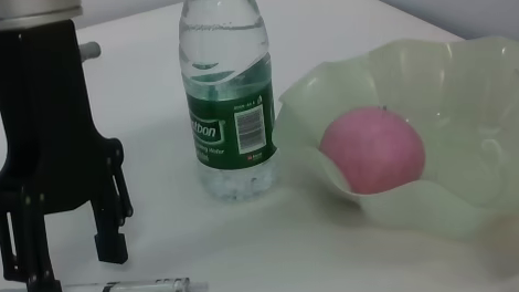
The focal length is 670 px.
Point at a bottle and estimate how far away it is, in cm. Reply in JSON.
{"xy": [225, 87], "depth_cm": 42.9}
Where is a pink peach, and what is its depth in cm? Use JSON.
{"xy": [374, 147], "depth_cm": 41.8}
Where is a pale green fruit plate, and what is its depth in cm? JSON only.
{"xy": [457, 205], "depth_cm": 36.1}
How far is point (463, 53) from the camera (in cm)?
50.4
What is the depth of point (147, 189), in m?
0.510
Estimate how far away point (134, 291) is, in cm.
40.4
